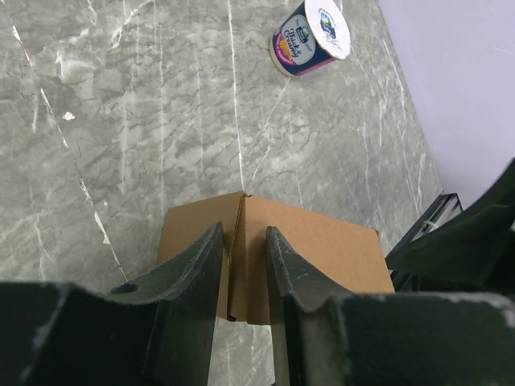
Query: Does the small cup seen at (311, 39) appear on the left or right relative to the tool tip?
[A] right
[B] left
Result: A
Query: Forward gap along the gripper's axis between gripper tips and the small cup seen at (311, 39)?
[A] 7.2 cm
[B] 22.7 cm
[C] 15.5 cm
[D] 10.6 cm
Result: B
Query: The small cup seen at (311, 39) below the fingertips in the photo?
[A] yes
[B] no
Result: B
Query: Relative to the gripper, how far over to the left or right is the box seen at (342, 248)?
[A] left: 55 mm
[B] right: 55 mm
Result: B
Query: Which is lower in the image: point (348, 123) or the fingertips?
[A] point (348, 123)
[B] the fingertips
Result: B
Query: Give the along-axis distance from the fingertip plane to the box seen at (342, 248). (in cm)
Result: 1.1 cm
